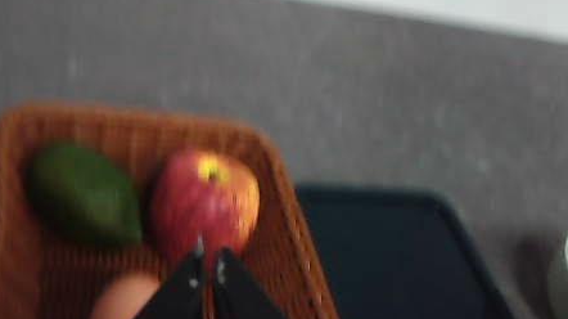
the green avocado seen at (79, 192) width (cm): 6.7
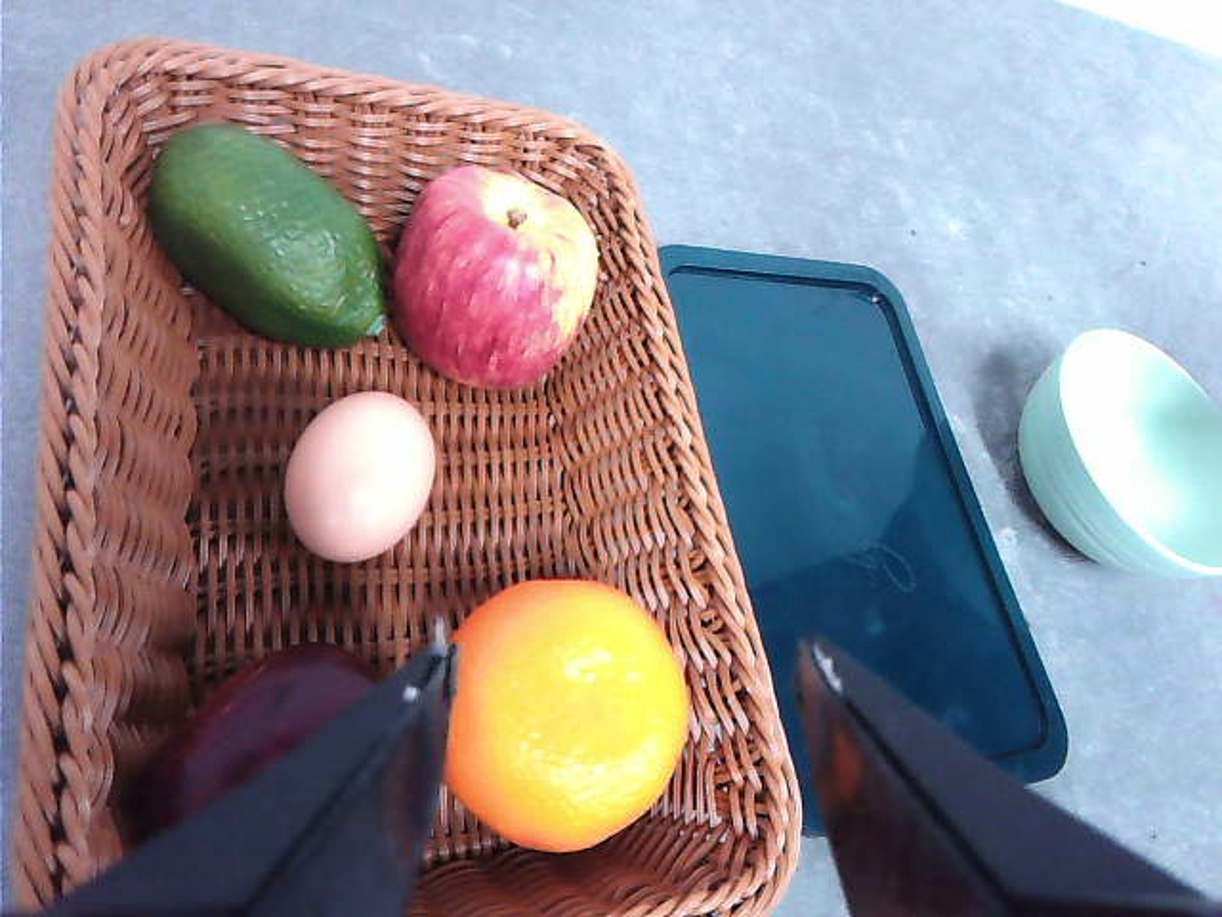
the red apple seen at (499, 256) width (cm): 6.7
